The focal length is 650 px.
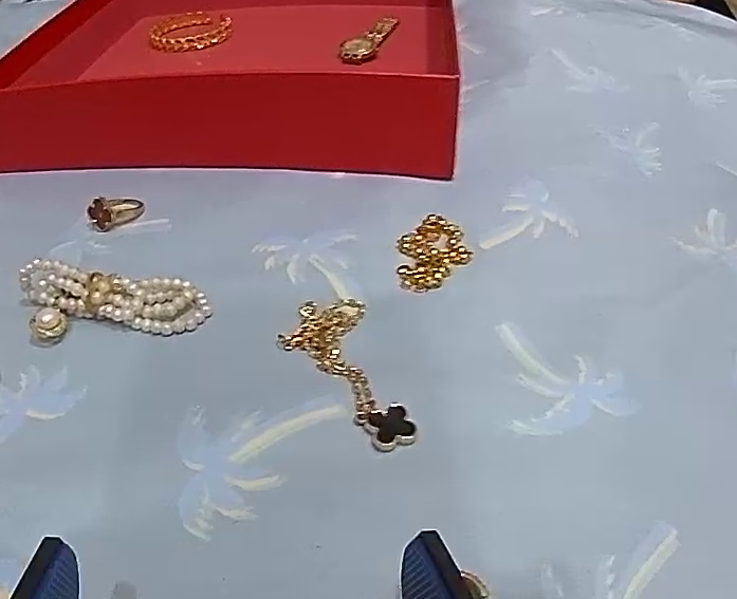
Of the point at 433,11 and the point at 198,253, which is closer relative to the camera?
the point at 198,253

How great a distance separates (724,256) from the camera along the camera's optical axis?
251 millimetres

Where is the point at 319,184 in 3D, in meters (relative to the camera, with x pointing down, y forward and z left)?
(-0.050, 0.279, 0.020)

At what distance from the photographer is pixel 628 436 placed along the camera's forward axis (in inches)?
6.95

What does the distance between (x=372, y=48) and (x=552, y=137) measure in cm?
12.7

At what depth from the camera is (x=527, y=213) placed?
0.871ft

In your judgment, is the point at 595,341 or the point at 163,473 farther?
the point at 595,341

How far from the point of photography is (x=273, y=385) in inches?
7.39

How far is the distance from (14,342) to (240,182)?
0.401ft

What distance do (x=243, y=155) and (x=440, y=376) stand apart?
0.484 feet

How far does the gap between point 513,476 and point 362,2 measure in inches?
15.50

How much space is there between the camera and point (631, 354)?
0.203m

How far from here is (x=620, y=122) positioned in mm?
336

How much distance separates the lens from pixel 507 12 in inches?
16.65

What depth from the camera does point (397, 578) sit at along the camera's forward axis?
0.463ft

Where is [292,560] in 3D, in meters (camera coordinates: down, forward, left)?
(0.061, 0.143, 0.017)

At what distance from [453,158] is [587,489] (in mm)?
160

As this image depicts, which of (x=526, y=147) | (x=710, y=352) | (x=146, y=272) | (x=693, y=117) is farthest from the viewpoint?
(x=693, y=117)

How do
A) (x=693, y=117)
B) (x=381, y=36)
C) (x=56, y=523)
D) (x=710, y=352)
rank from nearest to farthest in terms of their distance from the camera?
(x=56, y=523)
(x=710, y=352)
(x=693, y=117)
(x=381, y=36)

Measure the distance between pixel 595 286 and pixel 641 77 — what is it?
0.218m

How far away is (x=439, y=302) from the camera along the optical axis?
0.220 metres

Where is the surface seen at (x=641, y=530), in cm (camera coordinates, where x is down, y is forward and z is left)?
(5.6, 15.2, -7.3)

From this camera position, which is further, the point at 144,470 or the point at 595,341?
the point at 595,341
